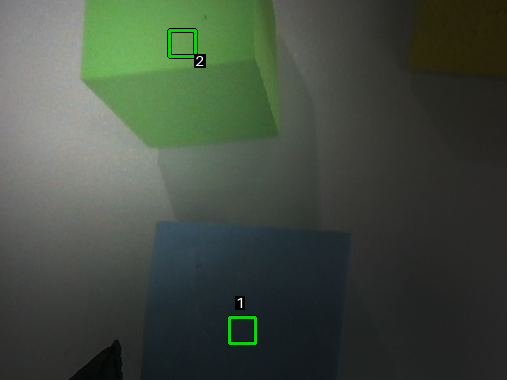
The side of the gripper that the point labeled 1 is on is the left.
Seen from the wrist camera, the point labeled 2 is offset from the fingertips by 34mm to the left.
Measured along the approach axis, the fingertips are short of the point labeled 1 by 28mm.
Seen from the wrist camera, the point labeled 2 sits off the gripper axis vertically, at 49mm up.
